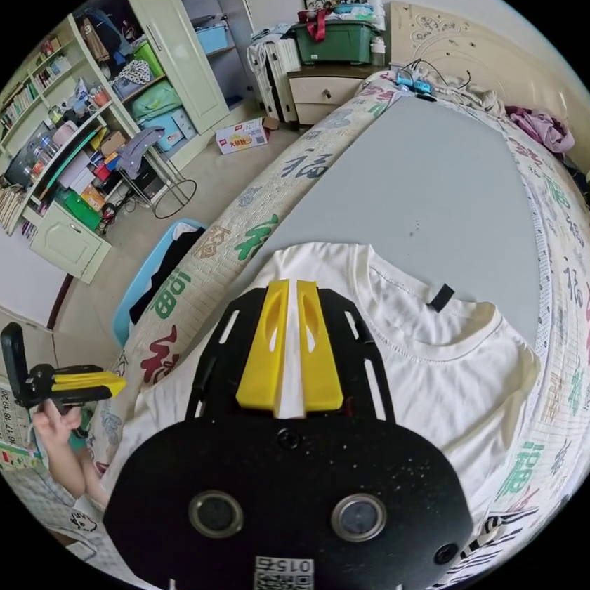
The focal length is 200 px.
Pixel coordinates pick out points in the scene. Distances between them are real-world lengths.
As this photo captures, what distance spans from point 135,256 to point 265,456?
1.934 meters

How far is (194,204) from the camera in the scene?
1.398 meters

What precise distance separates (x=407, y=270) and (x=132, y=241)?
2.123 meters

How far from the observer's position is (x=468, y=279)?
252mm

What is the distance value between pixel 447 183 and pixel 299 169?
0.368 m

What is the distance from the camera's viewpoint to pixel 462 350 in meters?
0.214

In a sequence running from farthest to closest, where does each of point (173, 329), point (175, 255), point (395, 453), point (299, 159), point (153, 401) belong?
point (175, 255) → point (299, 159) → point (173, 329) → point (153, 401) → point (395, 453)

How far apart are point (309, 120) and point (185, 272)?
1.752 meters

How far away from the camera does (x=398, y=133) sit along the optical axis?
429 mm

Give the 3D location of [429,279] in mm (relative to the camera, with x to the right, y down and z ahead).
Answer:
(210, -23, 267)

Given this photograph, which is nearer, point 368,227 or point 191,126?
point 368,227

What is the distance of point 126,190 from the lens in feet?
5.379

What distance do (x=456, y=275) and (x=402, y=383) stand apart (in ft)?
0.635

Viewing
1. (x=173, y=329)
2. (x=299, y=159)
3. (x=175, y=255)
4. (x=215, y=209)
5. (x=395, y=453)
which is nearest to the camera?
(x=395, y=453)

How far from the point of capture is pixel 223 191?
137.5 cm

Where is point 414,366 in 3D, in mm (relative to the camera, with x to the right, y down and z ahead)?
(158, 96, 227)

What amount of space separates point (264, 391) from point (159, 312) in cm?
40.2

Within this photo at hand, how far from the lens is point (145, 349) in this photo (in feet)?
1.095

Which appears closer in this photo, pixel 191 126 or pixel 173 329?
pixel 173 329

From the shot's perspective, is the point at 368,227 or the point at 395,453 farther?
the point at 368,227

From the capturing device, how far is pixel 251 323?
0.291 ft

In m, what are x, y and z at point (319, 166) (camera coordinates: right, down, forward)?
(0.063, -0.326, 0.437)

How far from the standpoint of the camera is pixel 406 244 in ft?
0.970
